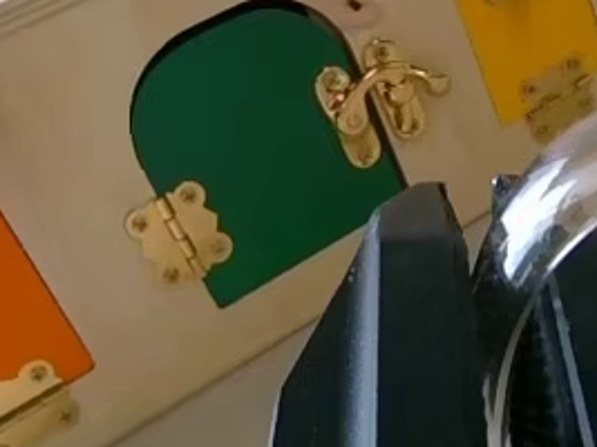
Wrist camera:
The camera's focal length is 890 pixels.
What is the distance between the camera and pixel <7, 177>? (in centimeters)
24.7
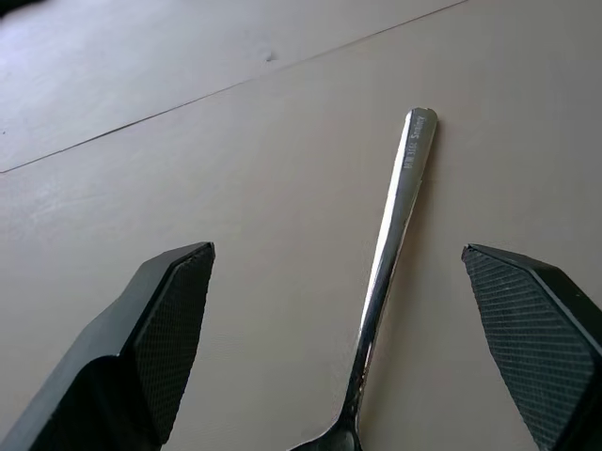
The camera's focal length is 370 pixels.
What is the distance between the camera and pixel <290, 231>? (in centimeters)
14.5
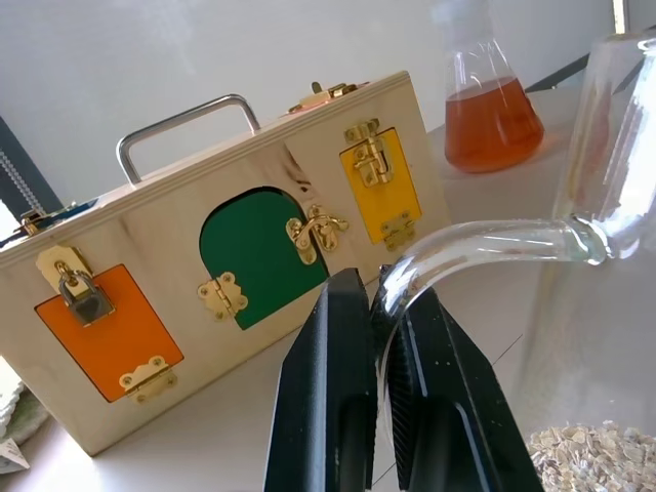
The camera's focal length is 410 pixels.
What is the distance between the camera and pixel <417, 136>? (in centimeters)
29.7
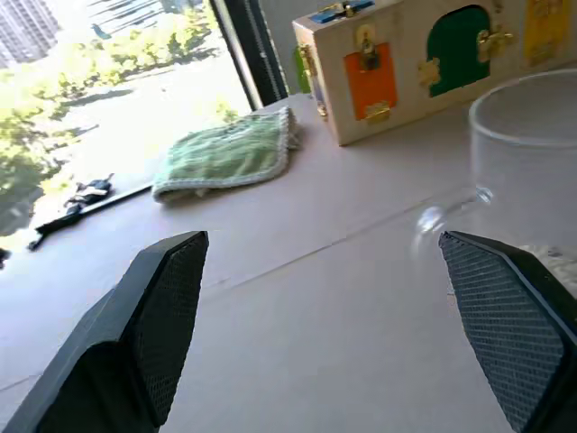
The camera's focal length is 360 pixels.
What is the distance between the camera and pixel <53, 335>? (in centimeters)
31.5
